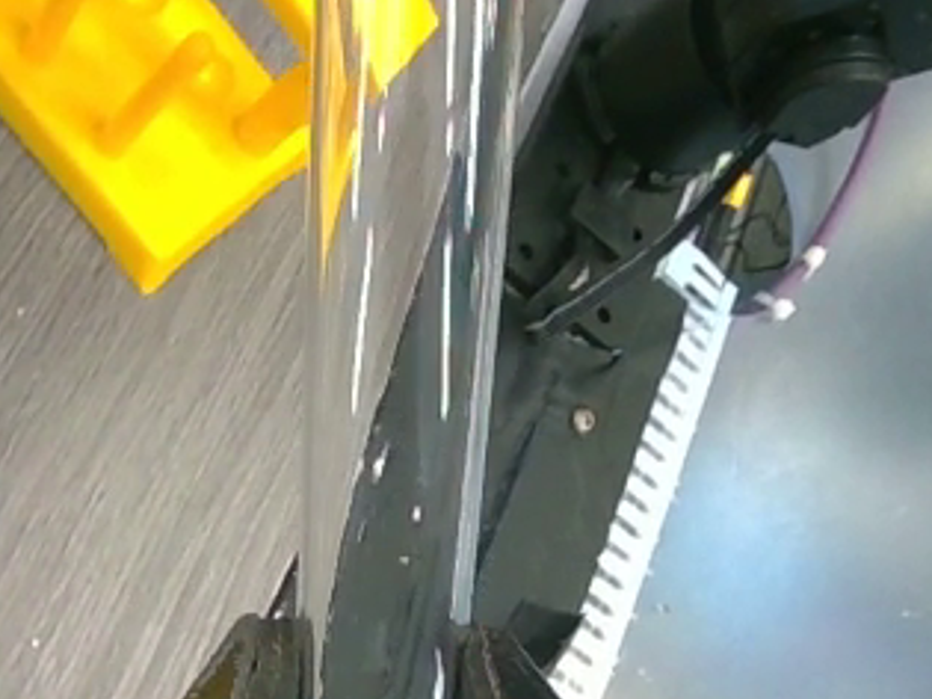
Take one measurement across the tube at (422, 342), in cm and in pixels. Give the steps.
Physical size: about 2.1 cm
Edges: (309, 341), (493, 344)
Size in pixels = sqrt((493 - 309)^2 + (344 - 341)^2) = 184 px
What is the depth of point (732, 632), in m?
0.46
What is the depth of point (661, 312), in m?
0.46
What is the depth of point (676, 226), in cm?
45.1
